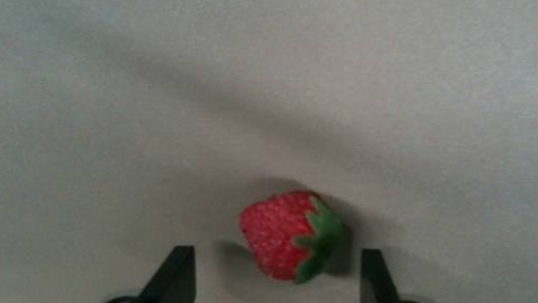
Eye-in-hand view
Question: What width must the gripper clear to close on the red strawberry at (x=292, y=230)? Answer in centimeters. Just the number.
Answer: 3.1

